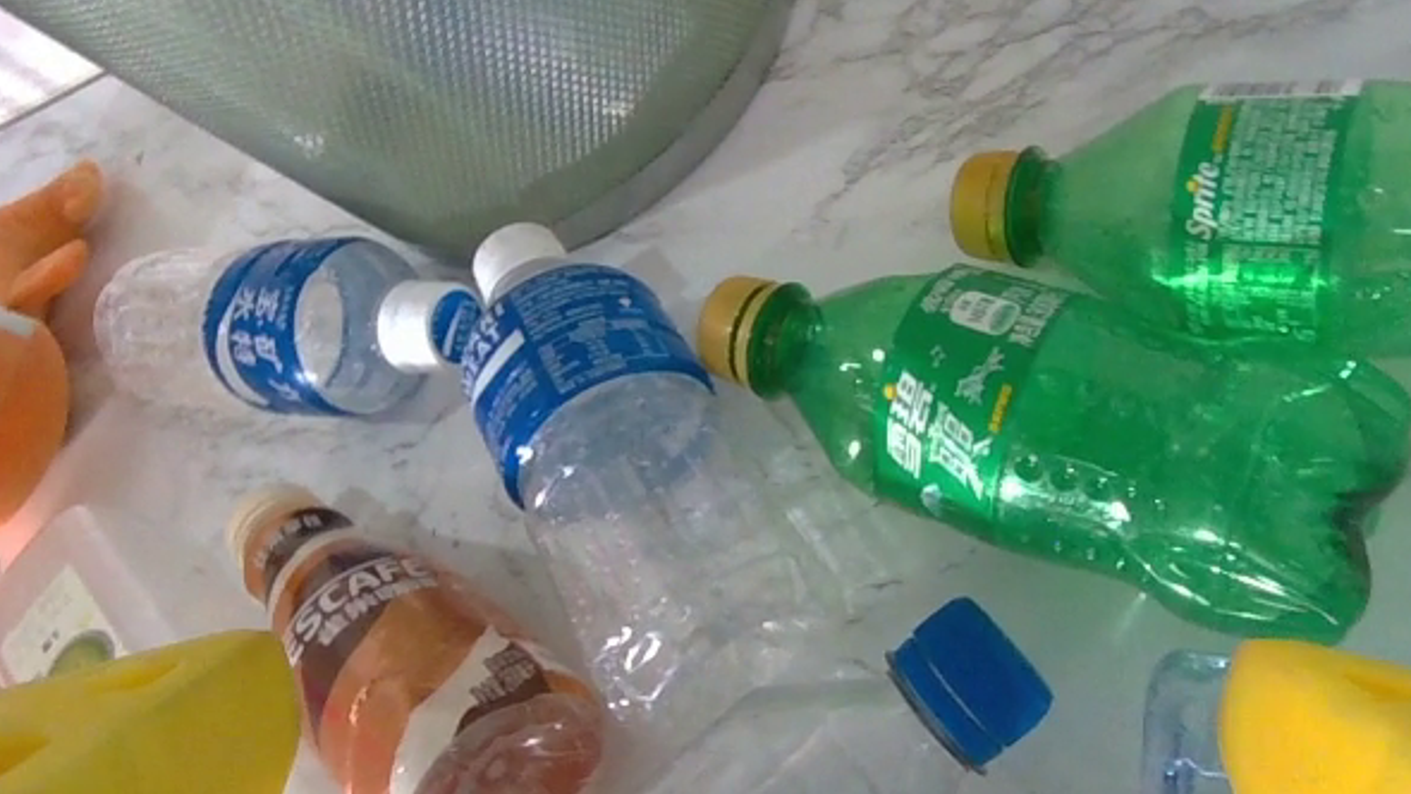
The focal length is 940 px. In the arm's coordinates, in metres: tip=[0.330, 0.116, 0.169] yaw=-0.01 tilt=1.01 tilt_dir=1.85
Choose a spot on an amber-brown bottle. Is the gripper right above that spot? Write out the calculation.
Amber-brown bottle: pixel (431, 711)
Spot straight below the gripper: (1040, 786)
Gap right in the picture ≈ -0.122 m
Gap up in the picture ≈ 0.015 m
Picture right, in the arm's axes = (cos(yaw), sin(yaw)) = (cos(-0.01), sin(-0.01)) = (1.000, -0.010)
Picture up, in the arm's axes = (-sin(yaw), cos(yaw)) = (0.010, 1.000)
Move = gap right × picture right + gap up × picture up = -0.122 × (1.000, -0.010) + 0.015 × (0.010, 1.000) = (-0.122, 0.016) m
New position = tip + move = (0.330, 0.116) + (-0.122, 0.016) = (0.208, 0.132) m
Distance to move = √((-0.122)² + 0.016²) = 0.123 m
Lined up (within 0.02 m)? 0.123 ≥ 0.02, so no
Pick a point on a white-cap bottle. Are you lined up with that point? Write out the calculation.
White-cap bottle: pixel (599, 436)
Spot straight below the gripper: (1040, 786)
Gap right in the picture ≈ -0.085 m
Gap up in the picture ≈ 0.076 m
Picture right, in the arm's axes = (cos(yaw), sin(yaw)) = (cos(-0.01), sin(-0.01)) = (1.000, -0.010)
Picture up, in the arm's axes = (-sin(yaw), cos(yaw)) = (0.010, 1.000)
Move = gap right × picture right + gap up × picture up = -0.085 × (1.000, -0.010) + 0.076 × (0.010, 1.000) = (-0.084, 0.077) m
New position = tip + move = (0.330, 0.116) + (-0.084, 0.077) = (0.246, 0.193) m
Distance to move = √((-0.084)² + 0.077²) = 0.114 m
Lined up (within 0.02 m)? 0.114 ≥ 0.02, so no
